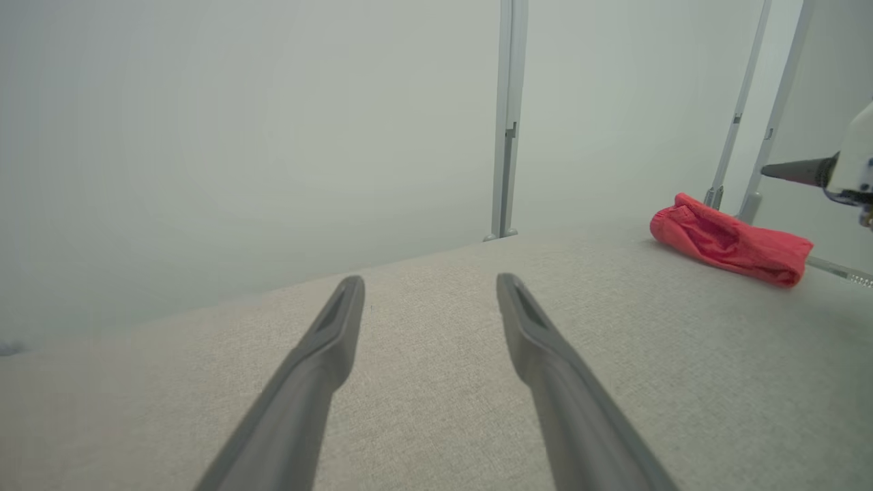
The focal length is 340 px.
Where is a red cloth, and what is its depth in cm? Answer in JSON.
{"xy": [753, 251], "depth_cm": 34.1}
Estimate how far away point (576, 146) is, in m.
0.85
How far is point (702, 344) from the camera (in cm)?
25.5
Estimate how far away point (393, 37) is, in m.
0.58
